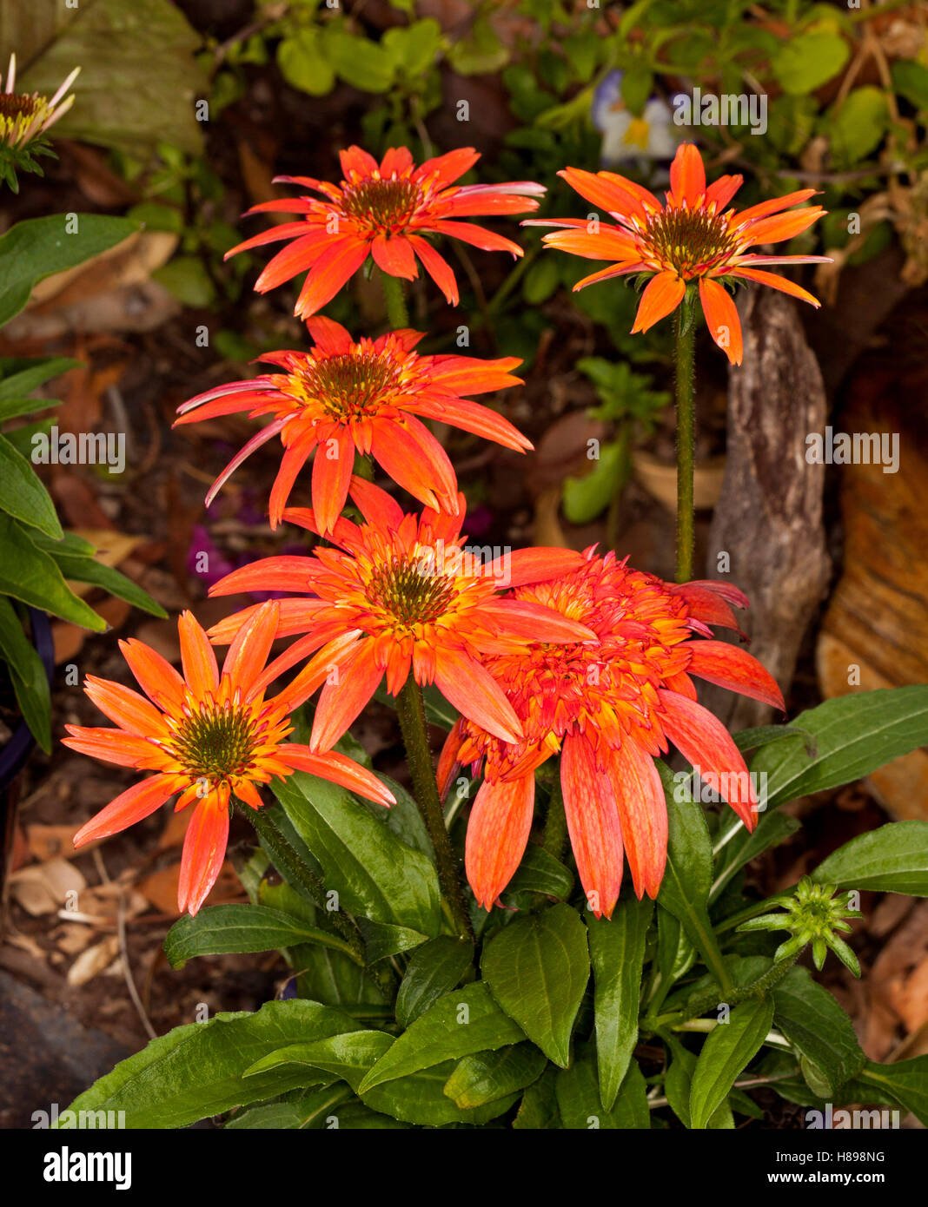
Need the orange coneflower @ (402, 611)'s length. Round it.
My estimate is 8 cm.
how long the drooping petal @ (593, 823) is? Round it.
About 4 cm.
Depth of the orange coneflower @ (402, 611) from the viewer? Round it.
I'd say 39 cm.
